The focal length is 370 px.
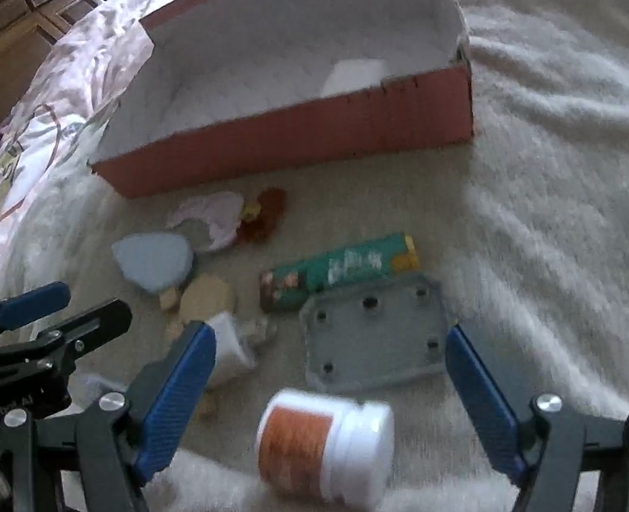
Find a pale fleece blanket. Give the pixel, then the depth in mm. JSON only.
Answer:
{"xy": [614, 210], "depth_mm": 136}

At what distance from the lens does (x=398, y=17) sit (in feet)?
0.874

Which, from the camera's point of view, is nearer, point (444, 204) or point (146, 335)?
point (444, 204)

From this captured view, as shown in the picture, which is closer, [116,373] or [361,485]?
[361,485]

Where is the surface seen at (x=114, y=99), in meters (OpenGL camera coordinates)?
(-0.265, 0.199, -0.400)

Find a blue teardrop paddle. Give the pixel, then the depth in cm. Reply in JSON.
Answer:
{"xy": [155, 261], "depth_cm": 21.5}

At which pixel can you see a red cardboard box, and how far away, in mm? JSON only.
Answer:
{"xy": [296, 132], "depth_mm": 195}

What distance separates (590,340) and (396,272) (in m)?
0.093

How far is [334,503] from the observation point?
116 millimetres

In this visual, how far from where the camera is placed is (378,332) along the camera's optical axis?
6.02 inches

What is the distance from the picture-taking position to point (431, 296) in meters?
0.150

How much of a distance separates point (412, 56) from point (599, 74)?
141mm

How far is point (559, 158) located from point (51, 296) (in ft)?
1.041

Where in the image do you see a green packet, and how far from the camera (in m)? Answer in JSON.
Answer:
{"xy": [338, 270], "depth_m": 0.169}

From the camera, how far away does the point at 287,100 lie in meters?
0.258

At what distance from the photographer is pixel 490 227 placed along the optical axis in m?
0.161

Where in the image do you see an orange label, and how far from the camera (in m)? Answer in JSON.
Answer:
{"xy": [295, 446], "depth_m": 0.112}

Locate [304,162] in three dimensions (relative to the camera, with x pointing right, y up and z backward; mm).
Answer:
(-6, 56, -218)

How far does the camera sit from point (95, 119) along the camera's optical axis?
419 millimetres

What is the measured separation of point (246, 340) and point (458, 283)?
0.100m

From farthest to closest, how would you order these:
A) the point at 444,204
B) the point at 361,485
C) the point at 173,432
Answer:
1. the point at 444,204
2. the point at 361,485
3. the point at 173,432

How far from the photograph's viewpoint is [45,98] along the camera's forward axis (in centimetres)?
49.3

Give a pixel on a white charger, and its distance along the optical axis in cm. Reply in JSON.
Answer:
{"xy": [233, 348], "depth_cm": 15.6}
